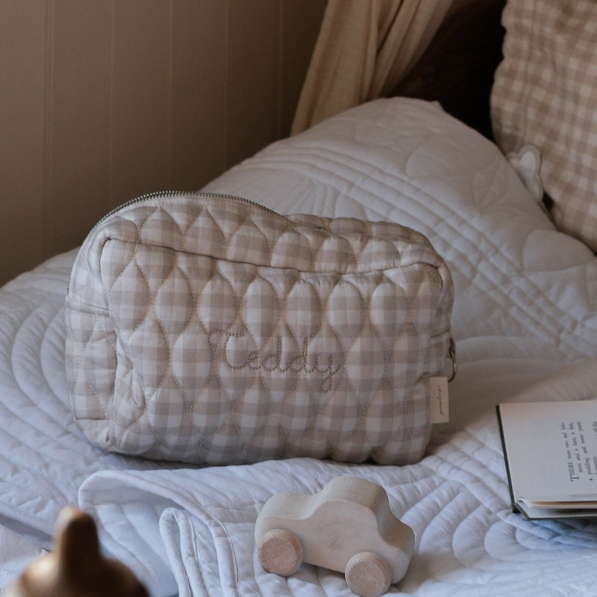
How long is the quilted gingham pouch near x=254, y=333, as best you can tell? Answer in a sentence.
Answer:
In the real world, the longest dimension of the quilted gingham pouch near x=254, y=333 is about 252 millimeters.
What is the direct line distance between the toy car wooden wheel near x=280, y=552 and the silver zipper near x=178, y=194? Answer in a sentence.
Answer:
Measured in 3D, the distance from the toy car wooden wheel near x=280, y=552 to the silver zipper near x=178, y=194 is 269 millimeters.
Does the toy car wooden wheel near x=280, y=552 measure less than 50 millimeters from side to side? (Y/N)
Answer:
Y.
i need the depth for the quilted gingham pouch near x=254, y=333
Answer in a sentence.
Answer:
The photo places the quilted gingham pouch near x=254, y=333 at a depth of 783 millimeters.
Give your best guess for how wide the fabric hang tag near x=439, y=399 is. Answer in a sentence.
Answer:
The real-world width of the fabric hang tag near x=439, y=399 is close to 12 millimeters.
